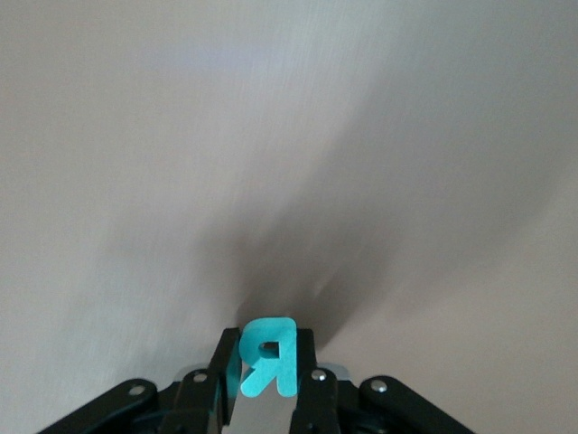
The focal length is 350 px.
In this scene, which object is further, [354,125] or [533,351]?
[533,351]

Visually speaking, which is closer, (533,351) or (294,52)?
(294,52)

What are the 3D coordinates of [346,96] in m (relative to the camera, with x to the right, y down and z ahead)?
(0.024, -0.054, 0.154)

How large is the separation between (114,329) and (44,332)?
0.107 ft

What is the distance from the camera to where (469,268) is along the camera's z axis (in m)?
0.168

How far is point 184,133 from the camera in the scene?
0.504 feet

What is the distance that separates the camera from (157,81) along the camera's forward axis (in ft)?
0.492

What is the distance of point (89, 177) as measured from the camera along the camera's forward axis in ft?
0.506

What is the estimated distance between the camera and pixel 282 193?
15.9 cm

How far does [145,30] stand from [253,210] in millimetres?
89

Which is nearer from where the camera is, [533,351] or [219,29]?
[219,29]

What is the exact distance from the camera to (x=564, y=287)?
172 mm

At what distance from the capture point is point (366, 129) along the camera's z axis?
0.514 ft

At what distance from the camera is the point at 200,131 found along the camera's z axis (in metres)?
0.154

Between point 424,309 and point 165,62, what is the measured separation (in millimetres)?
165

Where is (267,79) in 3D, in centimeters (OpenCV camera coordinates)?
(-1.0, -6.1, 15.2)

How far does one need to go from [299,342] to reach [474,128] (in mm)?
123

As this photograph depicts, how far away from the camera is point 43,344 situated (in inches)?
6.46

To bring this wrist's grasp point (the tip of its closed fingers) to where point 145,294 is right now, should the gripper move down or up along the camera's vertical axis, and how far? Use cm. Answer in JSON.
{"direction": "up", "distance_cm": 2.4}

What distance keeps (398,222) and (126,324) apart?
13.7cm

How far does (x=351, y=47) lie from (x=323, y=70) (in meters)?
0.016

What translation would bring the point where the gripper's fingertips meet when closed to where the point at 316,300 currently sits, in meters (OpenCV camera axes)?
(0.023, -0.021, 0.003)

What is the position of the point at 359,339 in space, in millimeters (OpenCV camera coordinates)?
(34, 59, 171)

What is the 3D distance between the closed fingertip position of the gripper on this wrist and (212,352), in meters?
0.028

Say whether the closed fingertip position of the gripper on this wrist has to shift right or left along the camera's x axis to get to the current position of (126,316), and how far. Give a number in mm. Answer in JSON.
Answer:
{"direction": "left", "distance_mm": 66}
